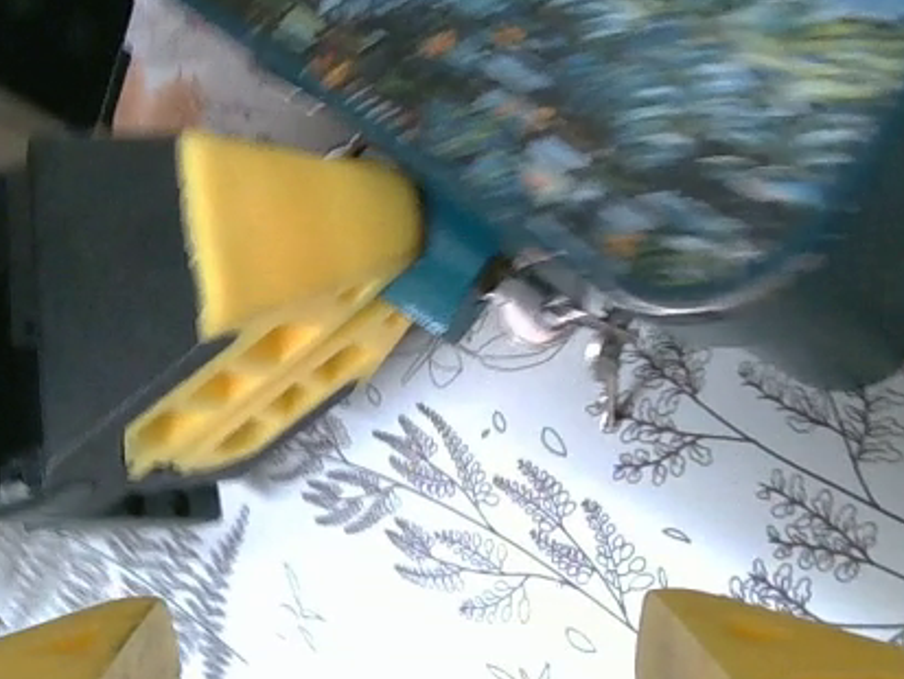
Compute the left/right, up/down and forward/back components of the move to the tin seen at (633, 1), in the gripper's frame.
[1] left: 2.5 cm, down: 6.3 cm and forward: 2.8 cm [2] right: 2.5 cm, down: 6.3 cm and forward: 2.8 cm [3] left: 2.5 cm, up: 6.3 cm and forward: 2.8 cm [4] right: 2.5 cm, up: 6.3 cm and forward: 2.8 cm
4
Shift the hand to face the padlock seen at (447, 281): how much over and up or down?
right: 0.7 cm and up: 1.8 cm
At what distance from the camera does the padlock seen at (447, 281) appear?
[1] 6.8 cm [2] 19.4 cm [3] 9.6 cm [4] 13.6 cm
4
